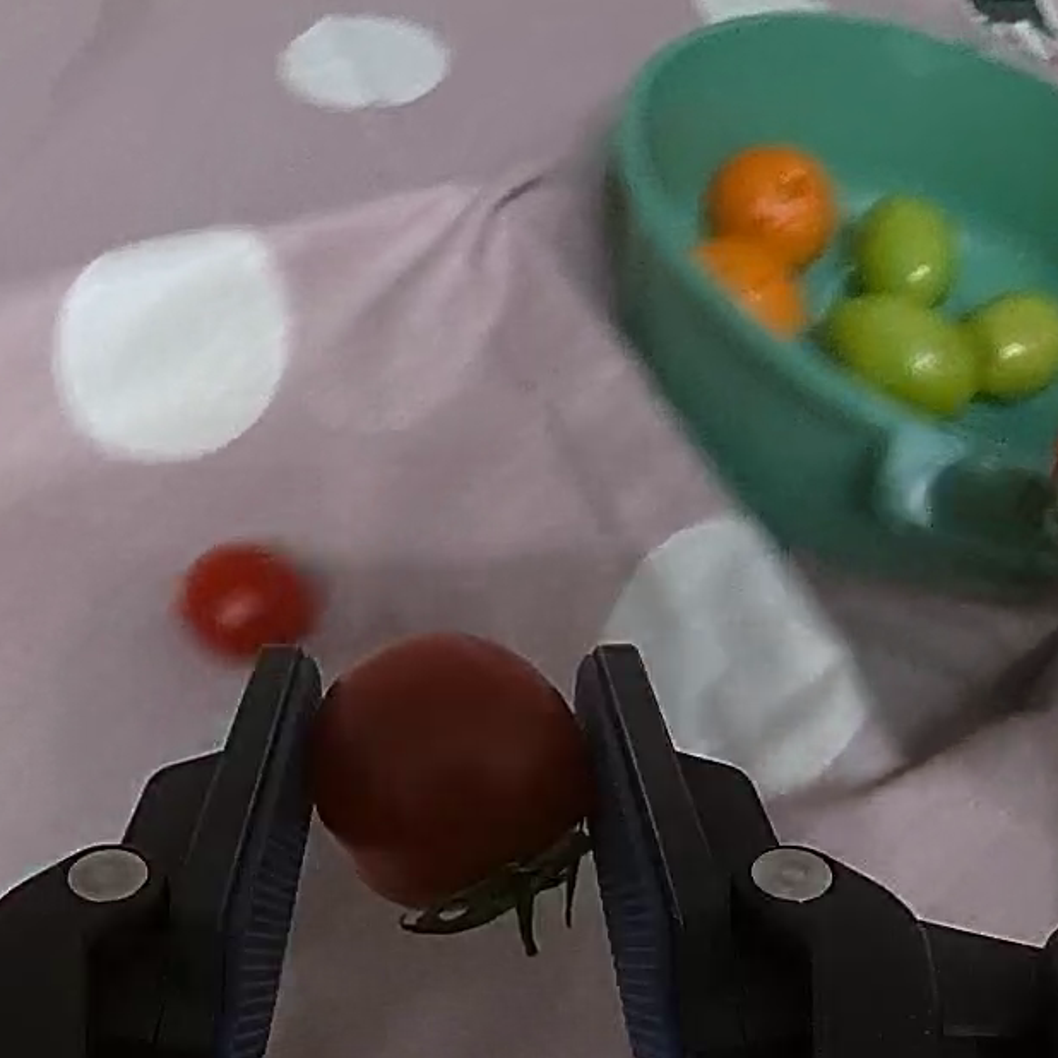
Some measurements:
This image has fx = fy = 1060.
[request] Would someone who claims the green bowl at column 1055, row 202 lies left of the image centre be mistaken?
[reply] Yes
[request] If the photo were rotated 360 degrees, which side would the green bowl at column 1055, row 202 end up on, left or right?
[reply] Right
